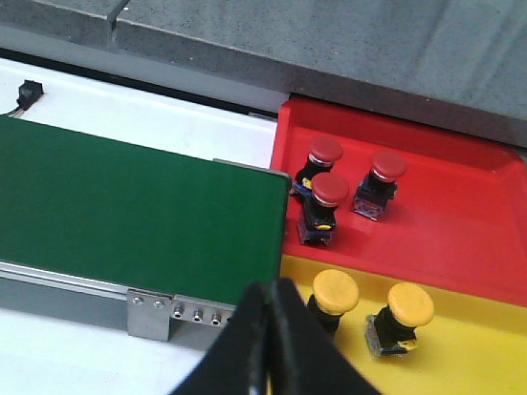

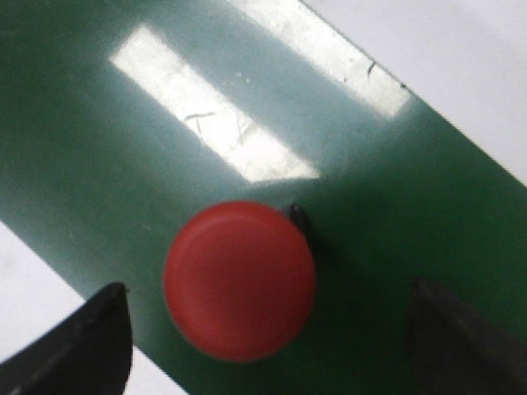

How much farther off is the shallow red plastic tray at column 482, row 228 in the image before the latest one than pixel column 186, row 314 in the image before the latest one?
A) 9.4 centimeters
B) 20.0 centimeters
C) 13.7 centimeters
B)
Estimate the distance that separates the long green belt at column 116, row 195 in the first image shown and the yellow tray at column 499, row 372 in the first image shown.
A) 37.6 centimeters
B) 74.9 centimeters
A)
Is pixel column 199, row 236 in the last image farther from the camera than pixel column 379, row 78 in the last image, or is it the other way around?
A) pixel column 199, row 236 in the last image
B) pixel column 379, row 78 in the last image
B)
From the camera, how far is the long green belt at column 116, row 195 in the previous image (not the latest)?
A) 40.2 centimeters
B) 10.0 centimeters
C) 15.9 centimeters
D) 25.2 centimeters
A)
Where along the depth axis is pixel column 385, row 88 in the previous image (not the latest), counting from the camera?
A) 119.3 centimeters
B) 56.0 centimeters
B)
